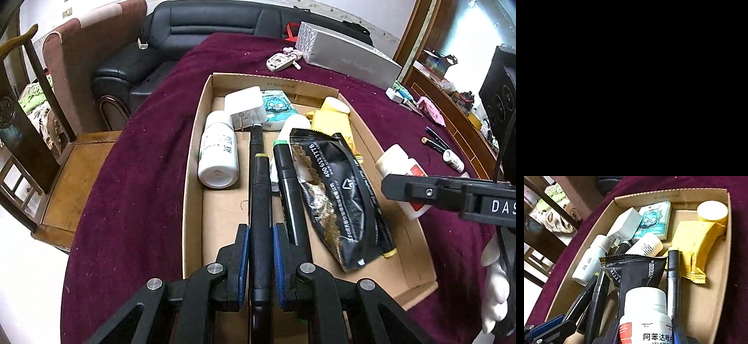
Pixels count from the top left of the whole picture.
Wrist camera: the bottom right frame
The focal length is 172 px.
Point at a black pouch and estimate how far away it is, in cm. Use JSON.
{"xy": [636, 273], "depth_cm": 17.0}
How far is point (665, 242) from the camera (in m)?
0.230
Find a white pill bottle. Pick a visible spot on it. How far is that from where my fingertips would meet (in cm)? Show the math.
Where the fingertips would meet: pixel (645, 328), depth ~ 12.9 cm
White pill bottle: pixel (644, 335), depth ~ 9.3 cm
Forward = object depth - fingertip depth = 9.3 - 12.9 = -3.6 cm
Right of the fingertips ~ -0.1 cm
Down from the fingertips ~ -0.6 cm
Distance = sqrt(forward**2 + right**2 + down**2) = sqrt((-3.6)**2 + (-0.1)**2 + (-0.6)**2) = 3.7 cm
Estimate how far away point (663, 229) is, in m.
0.220
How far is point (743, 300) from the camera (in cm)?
16.0
